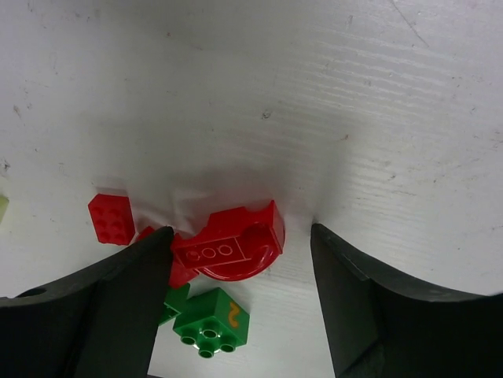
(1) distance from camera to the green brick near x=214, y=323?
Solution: 6.7 inches.
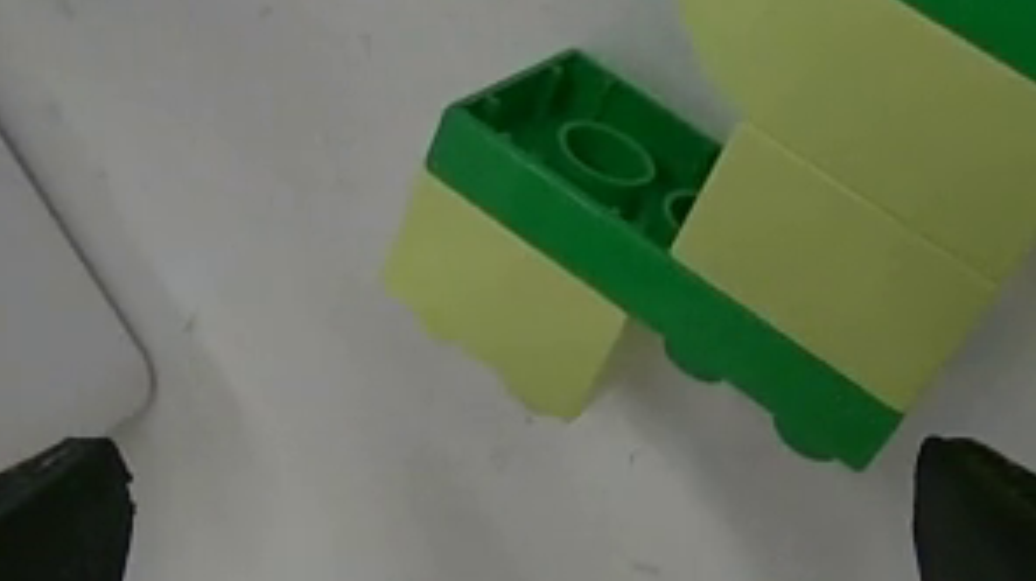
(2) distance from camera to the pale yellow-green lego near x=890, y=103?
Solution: 5.3 inches.
